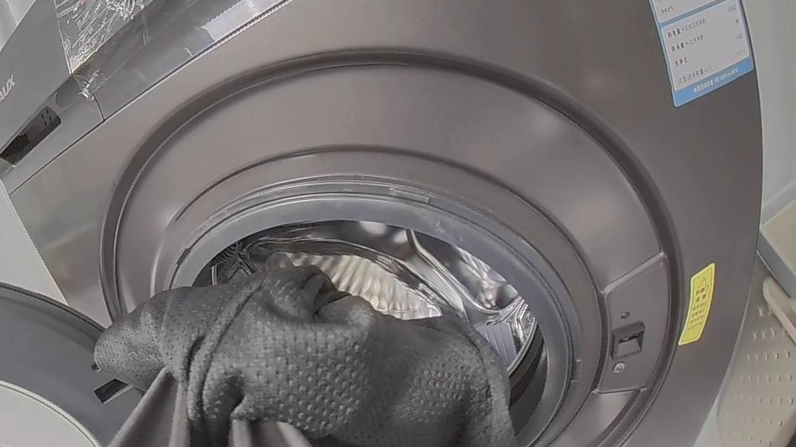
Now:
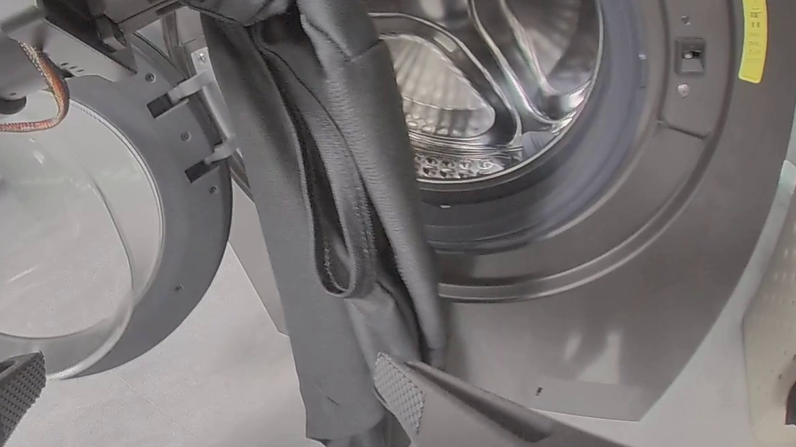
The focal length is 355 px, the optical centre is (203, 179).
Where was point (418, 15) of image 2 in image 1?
[359, 237]
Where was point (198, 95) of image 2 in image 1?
hidden
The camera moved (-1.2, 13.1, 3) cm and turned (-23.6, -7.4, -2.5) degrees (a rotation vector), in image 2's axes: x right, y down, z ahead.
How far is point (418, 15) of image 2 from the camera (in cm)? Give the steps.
In image 1: (359, 237)
Lens distortion: too large to triangulate
Depth ≈ 43.2 cm
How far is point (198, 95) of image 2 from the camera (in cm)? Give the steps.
In image 1: hidden, so can't triangulate
Depth ≈ 37.1 cm
